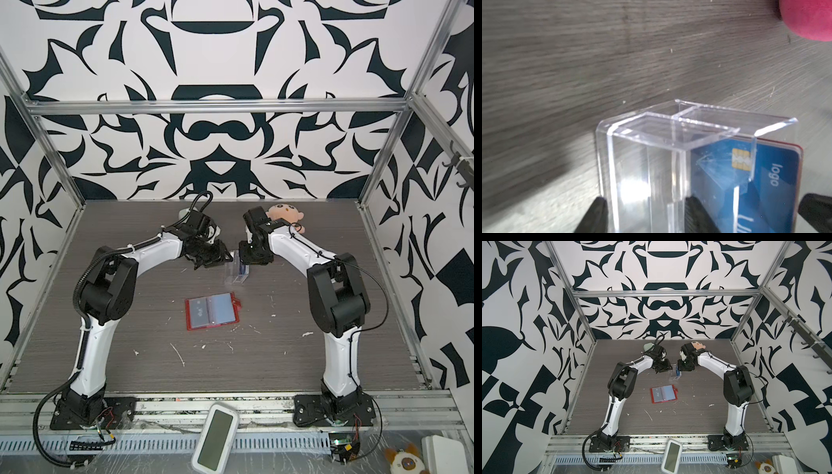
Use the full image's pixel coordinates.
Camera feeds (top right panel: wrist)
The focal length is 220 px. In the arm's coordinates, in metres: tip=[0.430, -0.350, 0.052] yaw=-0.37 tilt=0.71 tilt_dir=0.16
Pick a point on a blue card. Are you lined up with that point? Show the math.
Blue card: pixel (762, 205)
Where the gripper would land if lowered vertically: (603, 179)
Offset right in the picture ≈ 0.060 m
Offset up in the picture ≈ -0.008 m
Picture right, in the arm's axes = (cos(yaw), sin(yaw)) = (cos(-0.37), sin(-0.37)) = (0.932, -0.362)
Picture up, in the arm's axes = (-sin(yaw), cos(yaw)) = (0.362, 0.932)
Move = offset right × picture right + offset up × picture up = 0.060 × (0.932, -0.362) + (-0.008) × (0.362, 0.932) = (0.053, -0.029) m
New position = tip + move = (0.430, -0.350) + (0.053, -0.029) = (0.483, -0.379) m
Distance to move = √(0.053² + (-0.029)²) = 0.060 m
Lined up (within 0.02 m)? 0.060 ≥ 0.02, so no
